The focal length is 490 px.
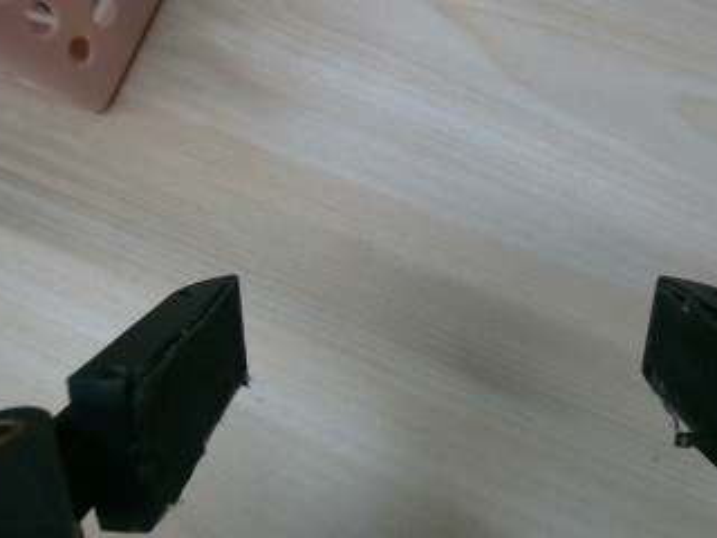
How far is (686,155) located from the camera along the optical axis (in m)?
0.146

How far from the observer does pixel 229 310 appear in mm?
93

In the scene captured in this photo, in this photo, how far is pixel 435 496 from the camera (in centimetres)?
14.6

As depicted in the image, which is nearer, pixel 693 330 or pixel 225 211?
pixel 693 330

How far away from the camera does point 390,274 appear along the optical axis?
157 mm

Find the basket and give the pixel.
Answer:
(52, 52)

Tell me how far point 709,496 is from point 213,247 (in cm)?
17.1

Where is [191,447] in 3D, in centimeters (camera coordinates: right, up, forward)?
(-2.6, -2.8, 7.9)

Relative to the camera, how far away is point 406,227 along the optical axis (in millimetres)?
158

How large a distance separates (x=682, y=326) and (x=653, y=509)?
0.288 ft

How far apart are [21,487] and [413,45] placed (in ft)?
0.519

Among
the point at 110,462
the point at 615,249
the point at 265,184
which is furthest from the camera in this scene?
the point at 265,184

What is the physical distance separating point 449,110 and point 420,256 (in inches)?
1.97

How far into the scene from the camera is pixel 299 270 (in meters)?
0.162

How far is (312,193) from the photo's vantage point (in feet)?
0.539

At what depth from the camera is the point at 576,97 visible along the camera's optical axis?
0.154 metres

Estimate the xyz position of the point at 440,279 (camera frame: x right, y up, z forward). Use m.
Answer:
(0.026, -0.003, 0.154)

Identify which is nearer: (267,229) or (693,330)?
(693,330)
